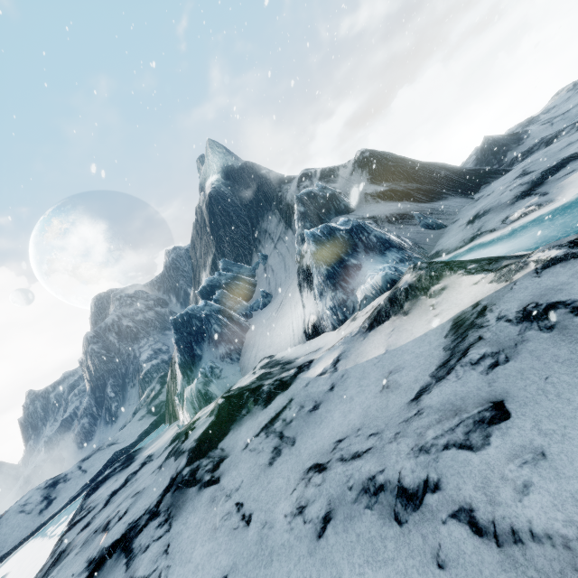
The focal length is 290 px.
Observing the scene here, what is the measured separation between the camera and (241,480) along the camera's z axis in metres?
7.13

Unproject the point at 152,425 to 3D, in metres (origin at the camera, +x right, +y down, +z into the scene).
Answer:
(-15.13, 15.13, 31.95)

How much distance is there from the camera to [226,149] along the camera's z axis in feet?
173

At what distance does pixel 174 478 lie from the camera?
9.03 m

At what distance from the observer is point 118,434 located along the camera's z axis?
122 feet

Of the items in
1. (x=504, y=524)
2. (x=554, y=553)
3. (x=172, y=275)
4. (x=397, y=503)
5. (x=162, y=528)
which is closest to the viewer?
(x=554, y=553)

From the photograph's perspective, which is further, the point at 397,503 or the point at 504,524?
the point at 397,503

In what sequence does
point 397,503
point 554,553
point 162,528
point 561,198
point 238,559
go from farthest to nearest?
point 561,198, point 162,528, point 238,559, point 397,503, point 554,553

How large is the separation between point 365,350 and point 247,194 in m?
39.1

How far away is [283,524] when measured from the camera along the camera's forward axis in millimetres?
4906

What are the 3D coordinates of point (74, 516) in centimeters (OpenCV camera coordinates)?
(-1331, 1410, 1794)

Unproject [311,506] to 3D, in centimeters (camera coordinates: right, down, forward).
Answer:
(37, 362, 482)

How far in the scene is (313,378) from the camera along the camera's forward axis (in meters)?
10.1

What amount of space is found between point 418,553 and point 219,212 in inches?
1722

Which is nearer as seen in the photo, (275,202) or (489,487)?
(489,487)

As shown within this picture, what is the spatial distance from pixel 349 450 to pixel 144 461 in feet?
58.6

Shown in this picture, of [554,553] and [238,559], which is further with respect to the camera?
[238,559]

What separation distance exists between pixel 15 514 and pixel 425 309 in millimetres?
42057

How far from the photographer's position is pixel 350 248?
1880 centimetres

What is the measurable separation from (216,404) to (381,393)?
7.99 meters

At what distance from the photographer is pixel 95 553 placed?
27.1ft

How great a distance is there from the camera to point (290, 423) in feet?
27.3

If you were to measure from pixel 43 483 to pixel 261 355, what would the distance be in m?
31.8
